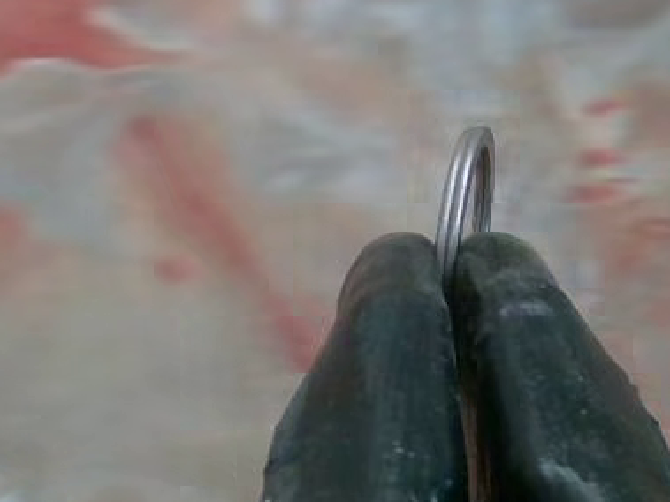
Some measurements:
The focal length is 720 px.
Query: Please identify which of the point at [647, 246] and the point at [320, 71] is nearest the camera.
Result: The point at [320, 71].
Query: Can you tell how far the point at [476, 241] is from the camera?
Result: ~8.8cm.
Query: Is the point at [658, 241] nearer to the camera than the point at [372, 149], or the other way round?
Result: The point at [372, 149].
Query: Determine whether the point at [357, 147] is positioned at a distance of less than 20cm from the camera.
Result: No.
